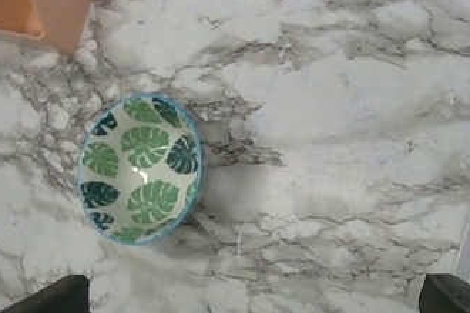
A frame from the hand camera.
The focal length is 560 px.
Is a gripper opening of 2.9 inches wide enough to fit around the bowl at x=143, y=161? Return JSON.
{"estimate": false}
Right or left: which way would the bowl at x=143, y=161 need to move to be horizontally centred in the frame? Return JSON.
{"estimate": "right"}
